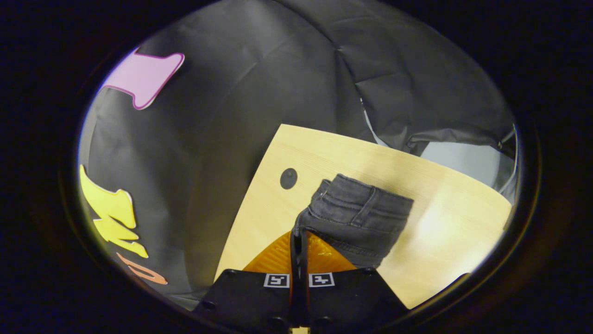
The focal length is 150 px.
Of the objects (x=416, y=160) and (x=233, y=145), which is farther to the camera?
(x=233, y=145)

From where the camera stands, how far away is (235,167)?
0.42 metres

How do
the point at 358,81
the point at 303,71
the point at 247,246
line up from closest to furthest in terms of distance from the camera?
the point at 303,71 < the point at 247,246 < the point at 358,81

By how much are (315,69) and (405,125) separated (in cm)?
65.7

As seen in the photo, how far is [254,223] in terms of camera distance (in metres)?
0.43

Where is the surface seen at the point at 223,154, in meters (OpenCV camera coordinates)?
(-0.205, -0.053, 0.380)

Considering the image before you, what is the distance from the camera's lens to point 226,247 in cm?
50.6

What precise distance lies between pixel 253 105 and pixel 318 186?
30.3 cm

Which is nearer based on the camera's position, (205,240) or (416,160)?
(416,160)

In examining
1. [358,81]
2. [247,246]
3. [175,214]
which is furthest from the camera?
[358,81]

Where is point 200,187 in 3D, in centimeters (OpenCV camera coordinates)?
(-27.8, 5.5, 36.1)

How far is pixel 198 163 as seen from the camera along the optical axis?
0.33 metres

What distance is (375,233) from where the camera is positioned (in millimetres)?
168

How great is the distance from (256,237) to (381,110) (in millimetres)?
846

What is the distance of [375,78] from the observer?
0.45 m

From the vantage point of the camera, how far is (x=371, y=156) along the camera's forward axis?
25.3 centimetres

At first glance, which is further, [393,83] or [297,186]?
[393,83]

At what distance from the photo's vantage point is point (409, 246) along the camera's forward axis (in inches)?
6.46

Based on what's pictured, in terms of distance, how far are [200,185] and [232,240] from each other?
29.5 cm

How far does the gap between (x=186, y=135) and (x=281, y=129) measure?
0.29m

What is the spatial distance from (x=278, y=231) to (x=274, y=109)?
0.40 meters

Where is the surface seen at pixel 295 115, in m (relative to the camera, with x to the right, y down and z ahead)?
(-0.006, -0.207, 0.465)

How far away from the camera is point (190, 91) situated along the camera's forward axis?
9.24 inches
